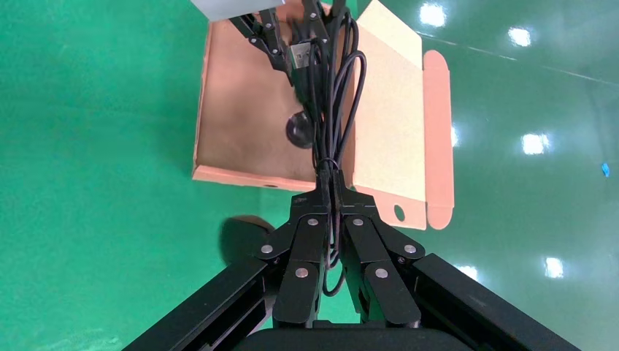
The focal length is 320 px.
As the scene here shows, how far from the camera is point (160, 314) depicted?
324 millimetres

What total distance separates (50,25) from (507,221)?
2.280 ft

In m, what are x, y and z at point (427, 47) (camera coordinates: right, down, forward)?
(0.199, -0.225, 0.545)

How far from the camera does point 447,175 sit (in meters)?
0.513

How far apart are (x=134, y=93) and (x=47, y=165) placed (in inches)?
4.33

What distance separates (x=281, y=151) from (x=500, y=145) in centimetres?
42.4

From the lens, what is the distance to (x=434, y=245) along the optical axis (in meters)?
0.480

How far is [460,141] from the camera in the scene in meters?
0.539

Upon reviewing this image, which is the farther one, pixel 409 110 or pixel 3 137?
pixel 409 110

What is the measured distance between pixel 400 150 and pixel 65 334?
45.1cm

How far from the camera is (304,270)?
0.094m

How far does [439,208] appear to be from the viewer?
496 millimetres

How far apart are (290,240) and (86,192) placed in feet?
0.985

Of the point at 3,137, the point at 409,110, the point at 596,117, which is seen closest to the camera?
the point at 3,137

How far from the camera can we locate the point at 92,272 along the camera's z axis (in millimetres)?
308

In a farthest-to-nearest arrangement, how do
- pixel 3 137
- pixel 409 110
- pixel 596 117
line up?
pixel 596 117
pixel 409 110
pixel 3 137

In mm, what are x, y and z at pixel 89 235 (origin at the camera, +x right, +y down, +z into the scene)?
(-219, 55, 312)

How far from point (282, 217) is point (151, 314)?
171 mm

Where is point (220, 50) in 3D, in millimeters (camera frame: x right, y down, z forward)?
(-110, -155, 384)

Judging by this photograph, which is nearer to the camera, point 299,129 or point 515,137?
point 299,129

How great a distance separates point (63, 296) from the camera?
29.6 cm

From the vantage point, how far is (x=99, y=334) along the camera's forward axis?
30.2cm

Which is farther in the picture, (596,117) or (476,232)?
(596,117)
